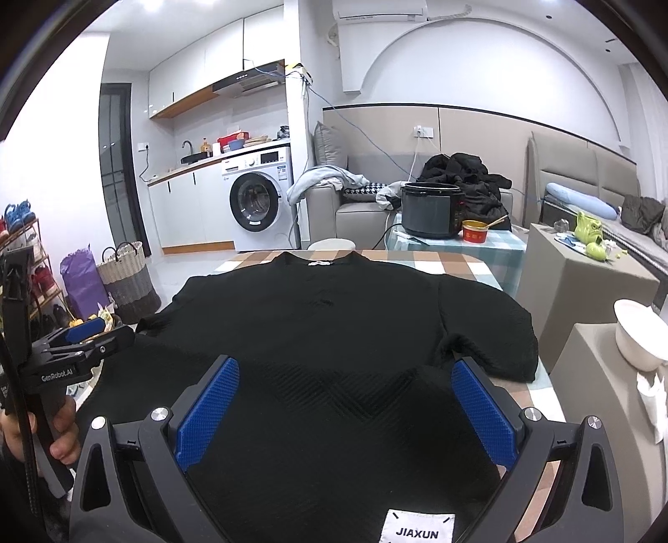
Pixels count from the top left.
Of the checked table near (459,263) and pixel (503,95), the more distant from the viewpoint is pixel (503,95).
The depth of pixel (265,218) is 2.24 metres.
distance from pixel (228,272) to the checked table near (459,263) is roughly 0.58 metres
